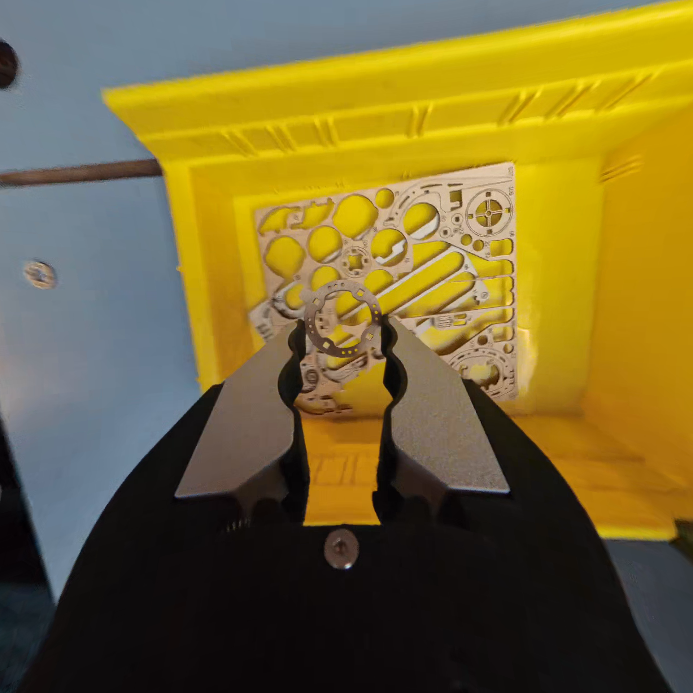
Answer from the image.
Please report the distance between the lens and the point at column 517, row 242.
205 millimetres
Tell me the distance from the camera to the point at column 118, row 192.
230 millimetres
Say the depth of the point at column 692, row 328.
149 millimetres
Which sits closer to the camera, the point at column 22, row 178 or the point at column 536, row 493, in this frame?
the point at column 536, row 493
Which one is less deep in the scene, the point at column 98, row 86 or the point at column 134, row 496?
the point at column 134, row 496
